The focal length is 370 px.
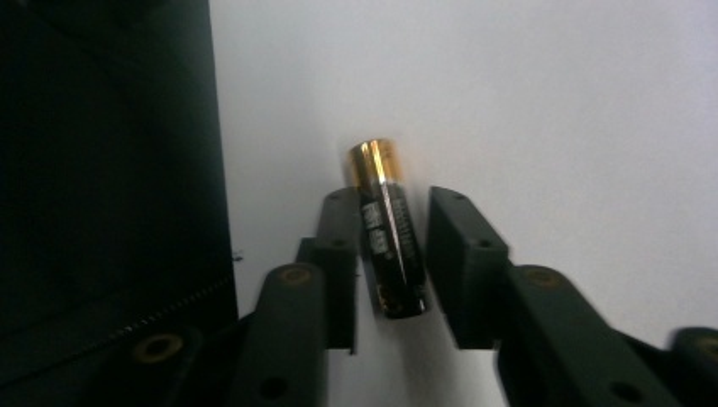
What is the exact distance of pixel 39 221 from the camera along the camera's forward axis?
0.117m

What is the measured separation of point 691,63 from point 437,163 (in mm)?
88

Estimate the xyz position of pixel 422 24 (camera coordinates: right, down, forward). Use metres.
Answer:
(0.022, -0.060, 0.123)

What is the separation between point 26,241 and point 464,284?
0.437ft

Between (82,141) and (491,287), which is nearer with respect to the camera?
(491,287)

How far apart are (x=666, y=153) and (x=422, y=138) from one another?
0.076 metres

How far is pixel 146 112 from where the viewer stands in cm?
13.0

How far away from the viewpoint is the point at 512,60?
12.0 cm

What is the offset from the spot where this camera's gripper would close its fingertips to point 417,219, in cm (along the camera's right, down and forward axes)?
(0.9, -0.1, 0.1)

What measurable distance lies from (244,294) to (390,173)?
6.0cm

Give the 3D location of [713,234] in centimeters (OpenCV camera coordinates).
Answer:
(10.6, 1.0, 11.0)

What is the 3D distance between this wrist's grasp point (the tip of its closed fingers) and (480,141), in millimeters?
40

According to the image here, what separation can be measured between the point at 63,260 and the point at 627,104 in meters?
0.186

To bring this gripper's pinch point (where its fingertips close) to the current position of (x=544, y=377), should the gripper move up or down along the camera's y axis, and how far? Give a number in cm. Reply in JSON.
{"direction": "down", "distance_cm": 1.8}

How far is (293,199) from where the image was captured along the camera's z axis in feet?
0.385

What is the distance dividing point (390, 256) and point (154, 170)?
89 mm

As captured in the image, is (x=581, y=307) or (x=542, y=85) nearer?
(x=581, y=307)

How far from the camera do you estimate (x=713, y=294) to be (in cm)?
10.7

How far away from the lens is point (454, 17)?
0.123m

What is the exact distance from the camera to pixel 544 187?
0.374 ft

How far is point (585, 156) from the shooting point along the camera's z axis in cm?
11.5

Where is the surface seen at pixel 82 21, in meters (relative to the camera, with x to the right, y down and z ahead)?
(-0.100, -0.066, 0.133)

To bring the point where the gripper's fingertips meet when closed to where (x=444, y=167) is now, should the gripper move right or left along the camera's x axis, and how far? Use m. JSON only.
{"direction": "right", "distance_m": 0.018}

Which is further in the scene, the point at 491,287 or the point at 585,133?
the point at 585,133

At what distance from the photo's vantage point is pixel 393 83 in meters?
0.121
